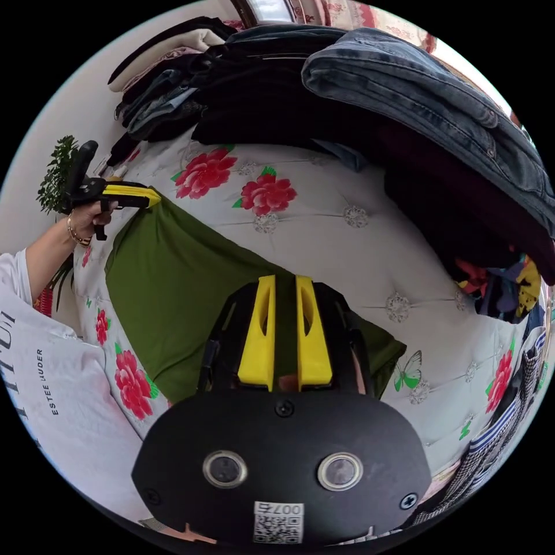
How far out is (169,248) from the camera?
219 mm

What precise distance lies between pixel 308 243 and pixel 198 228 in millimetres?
159

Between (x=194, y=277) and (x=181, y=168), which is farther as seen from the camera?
(x=181, y=168)

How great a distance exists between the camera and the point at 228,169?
0.802 ft

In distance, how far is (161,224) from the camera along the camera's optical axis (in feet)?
0.766

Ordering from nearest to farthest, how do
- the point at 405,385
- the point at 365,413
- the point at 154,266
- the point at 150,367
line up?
the point at 365,413 < the point at 405,385 < the point at 150,367 < the point at 154,266

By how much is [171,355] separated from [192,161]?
388 millimetres

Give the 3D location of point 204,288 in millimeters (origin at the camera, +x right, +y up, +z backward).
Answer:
(-92, -7, -193)

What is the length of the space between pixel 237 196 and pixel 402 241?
242mm

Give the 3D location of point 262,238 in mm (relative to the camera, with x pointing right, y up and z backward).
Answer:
(-18, 56, -199)

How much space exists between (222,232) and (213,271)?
0.189 ft

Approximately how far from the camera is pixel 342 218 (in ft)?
0.614

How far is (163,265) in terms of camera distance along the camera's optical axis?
215 millimetres

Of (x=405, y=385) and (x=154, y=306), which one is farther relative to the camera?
(x=154, y=306)

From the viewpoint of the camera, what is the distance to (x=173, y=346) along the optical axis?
181 millimetres

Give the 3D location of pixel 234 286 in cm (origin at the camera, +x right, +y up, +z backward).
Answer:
(-5.0, -0.4, -18.7)

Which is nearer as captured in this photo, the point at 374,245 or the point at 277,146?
the point at 374,245

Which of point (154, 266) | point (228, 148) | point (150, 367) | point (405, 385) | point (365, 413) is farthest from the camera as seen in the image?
point (228, 148)

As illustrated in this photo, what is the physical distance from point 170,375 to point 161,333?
6.1 centimetres

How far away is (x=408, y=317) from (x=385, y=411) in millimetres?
158

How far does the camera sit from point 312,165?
0.705 feet

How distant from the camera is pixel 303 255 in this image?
0.185 meters

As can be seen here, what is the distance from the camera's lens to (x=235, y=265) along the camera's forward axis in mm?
192
